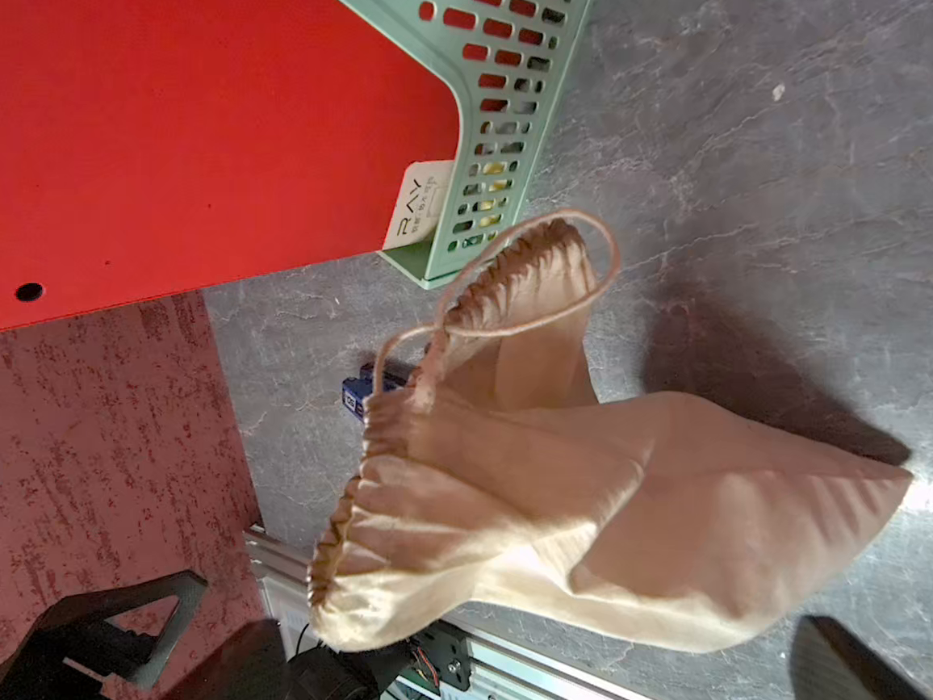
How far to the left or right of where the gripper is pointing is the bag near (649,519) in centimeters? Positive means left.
-5.2
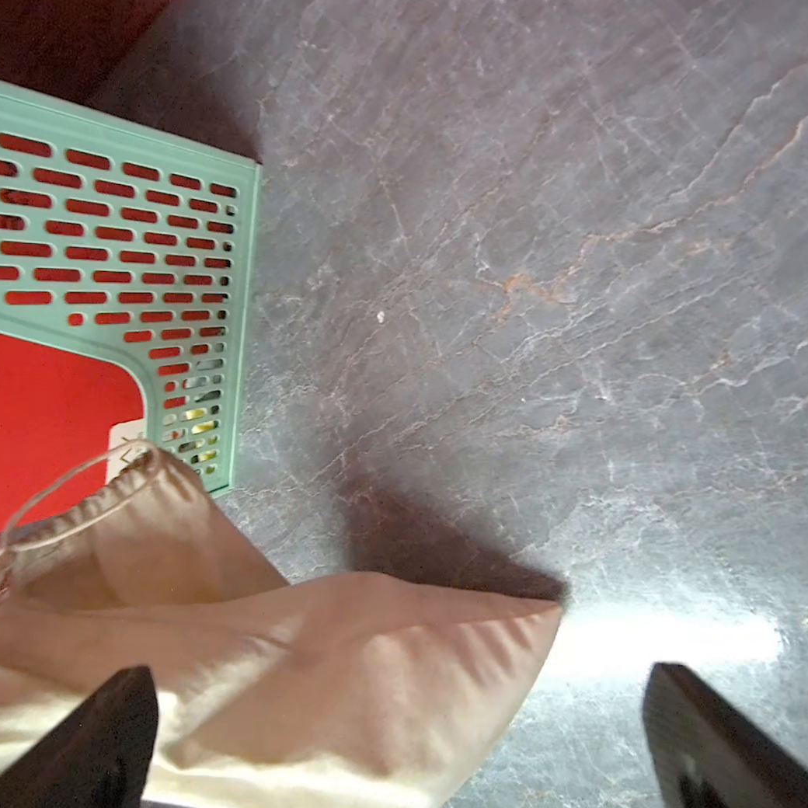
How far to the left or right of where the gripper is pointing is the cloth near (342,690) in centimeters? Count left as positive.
2.8
